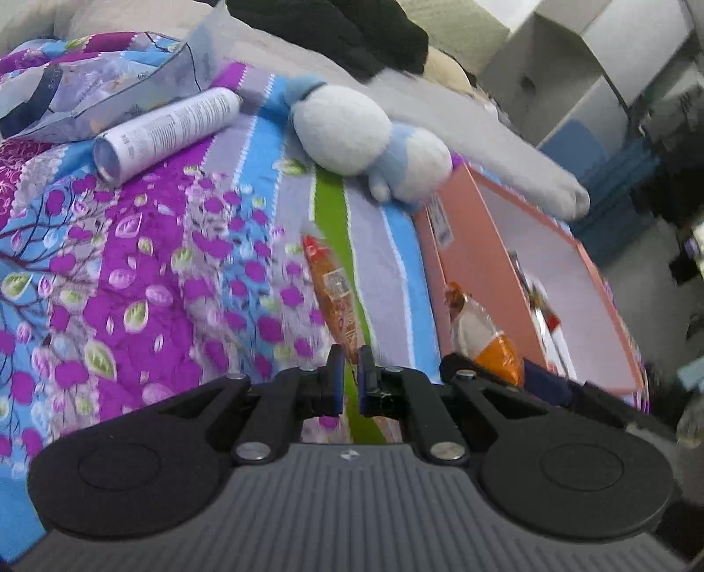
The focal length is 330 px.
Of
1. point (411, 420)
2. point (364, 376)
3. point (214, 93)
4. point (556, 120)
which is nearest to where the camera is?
point (411, 420)

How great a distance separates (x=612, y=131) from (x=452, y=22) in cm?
135.4

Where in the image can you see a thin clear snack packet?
[334, 299]

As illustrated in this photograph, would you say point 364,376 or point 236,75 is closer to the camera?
point 364,376

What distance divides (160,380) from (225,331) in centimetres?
6.0

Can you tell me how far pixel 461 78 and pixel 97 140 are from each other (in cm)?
124.8

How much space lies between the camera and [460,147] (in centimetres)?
62.9

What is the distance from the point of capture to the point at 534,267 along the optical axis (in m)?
0.57

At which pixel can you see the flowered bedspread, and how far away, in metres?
(144,264), 0.231 metres

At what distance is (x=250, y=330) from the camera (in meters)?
0.26

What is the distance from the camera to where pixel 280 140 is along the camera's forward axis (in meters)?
0.43

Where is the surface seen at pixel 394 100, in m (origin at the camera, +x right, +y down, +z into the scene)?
(0.091, -0.371, 0.621)

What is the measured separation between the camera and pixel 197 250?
10.42 inches

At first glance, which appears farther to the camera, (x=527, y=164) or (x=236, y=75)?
(x=527, y=164)

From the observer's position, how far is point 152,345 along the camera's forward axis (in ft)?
0.66

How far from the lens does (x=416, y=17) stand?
4.563 ft

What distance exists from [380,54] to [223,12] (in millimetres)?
576

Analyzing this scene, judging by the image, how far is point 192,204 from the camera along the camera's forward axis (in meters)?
0.30

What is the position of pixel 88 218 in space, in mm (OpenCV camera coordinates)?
(-240, -53, 225)
